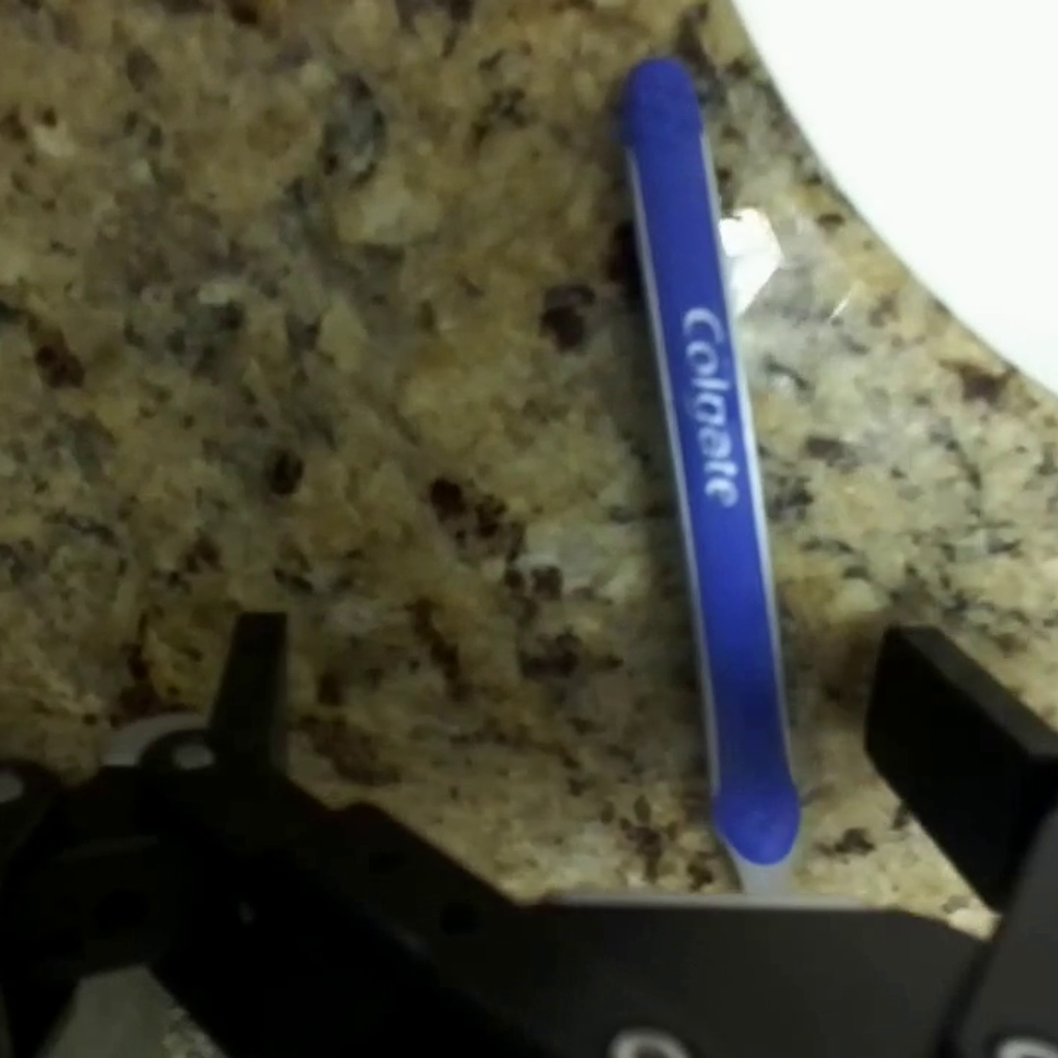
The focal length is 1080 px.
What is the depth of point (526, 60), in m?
0.134
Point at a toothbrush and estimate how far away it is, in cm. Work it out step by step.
Position in the image: (716, 443)
Edges: (675, 480), (757, 469)
Size in pixels = √((757 - 675)² + (480 - 469)²) = 83 px
Physical size ≈ 1.0 cm
Depth = focal length · physical size / size in pixels = 1080 · 1.0 / 83 = 13.0 cm
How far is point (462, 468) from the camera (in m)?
0.152
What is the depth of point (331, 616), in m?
0.162
